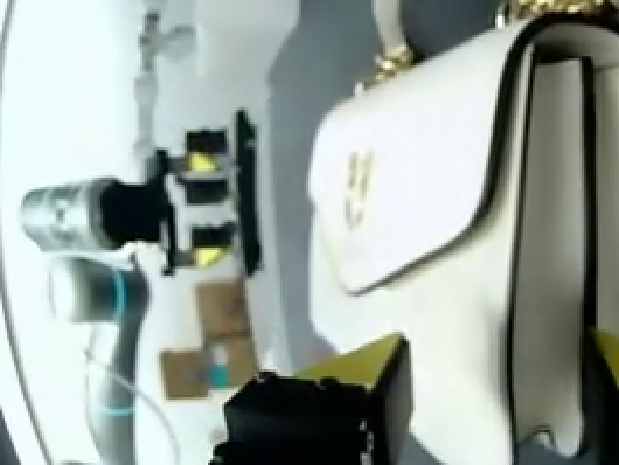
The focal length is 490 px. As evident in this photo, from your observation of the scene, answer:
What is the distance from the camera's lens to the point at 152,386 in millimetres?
2773

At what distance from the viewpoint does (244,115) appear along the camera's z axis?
2.002 metres

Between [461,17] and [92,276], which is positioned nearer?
[461,17]

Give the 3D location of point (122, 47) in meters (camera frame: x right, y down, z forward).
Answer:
(-1.222, -1.020, 2.760)

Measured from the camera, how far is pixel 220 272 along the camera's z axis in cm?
286.2

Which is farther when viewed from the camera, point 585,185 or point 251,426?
point 585,185

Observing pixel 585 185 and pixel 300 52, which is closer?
pixel 585 185

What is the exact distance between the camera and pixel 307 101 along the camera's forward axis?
1.879 feet

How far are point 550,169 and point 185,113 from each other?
2759 millimetres

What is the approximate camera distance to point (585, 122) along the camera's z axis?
0.376 feet

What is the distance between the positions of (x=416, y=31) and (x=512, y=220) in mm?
190

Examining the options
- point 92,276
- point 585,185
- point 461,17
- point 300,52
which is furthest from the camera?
point 92,276

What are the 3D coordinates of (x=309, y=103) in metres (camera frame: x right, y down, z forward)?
(-0.003, -0.143, 0.554)

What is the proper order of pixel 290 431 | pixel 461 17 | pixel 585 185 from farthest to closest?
pixel 461 17 > pixel 585 185 > pixel 290 431

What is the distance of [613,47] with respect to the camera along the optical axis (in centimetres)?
10.8

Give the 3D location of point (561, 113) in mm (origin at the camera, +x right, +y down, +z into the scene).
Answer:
(67, -32, 117)

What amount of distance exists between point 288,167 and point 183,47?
5.698ft

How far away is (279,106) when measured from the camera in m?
0.796

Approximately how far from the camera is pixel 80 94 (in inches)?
107.51

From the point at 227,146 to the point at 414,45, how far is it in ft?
6.762

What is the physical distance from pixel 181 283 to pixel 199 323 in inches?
9.46

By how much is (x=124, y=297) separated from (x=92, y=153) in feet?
7.609

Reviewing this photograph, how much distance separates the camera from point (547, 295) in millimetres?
120
